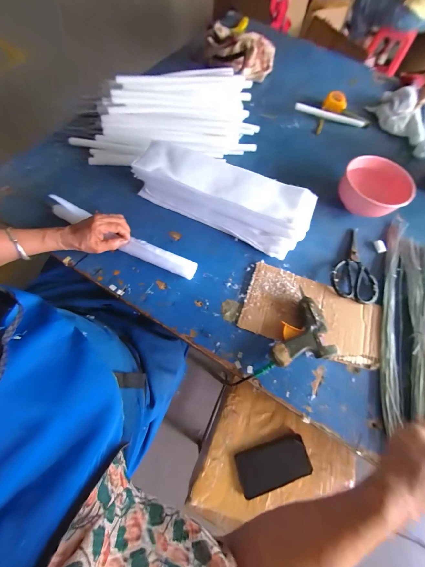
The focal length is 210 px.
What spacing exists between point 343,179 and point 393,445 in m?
0.50

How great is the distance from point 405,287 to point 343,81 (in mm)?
770

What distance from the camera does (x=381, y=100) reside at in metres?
0.72

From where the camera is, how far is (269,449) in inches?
19.89

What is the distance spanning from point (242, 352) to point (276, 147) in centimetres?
60.5

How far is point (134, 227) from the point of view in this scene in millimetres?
470

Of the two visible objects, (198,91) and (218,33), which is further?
(218,33)

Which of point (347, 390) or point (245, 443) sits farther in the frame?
point (245, 443)

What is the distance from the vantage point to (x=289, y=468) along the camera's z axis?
0.49 metres

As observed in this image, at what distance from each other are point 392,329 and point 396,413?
14.7 centimetres

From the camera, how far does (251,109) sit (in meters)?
0.68

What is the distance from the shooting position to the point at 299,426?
530 millimetres

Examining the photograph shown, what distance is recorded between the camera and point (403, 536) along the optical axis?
82.2cm

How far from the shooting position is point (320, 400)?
36.5cm

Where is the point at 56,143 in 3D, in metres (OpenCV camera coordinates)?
(-0.393, -0.352, 0.532)

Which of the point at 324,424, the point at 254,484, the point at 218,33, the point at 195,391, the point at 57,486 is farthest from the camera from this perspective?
the point at 195,391

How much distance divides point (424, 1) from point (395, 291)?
96.27 inches

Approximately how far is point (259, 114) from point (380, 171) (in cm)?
40.5

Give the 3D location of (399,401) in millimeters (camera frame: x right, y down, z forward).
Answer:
(320, 202, 361)

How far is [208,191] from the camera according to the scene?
1.314 feet

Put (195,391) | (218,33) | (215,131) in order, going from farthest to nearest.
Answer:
1. (195,391)
2. (218,33)
3. (215,131)

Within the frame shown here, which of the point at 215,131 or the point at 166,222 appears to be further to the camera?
the point at 215,131

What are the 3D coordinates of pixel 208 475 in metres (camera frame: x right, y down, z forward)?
(-0.010, 0.435, 0.480)
